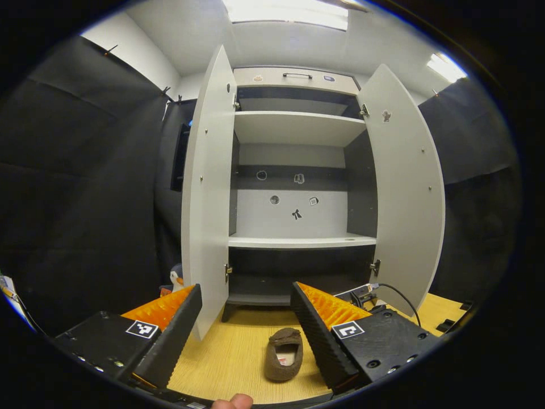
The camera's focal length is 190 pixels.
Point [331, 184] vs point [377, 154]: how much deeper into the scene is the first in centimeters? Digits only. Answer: 25.6
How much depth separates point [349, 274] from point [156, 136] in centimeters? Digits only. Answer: 19.3
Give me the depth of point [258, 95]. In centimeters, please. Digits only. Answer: 61.2
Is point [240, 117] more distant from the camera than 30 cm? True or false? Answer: true
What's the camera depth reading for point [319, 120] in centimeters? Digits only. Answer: 56.0
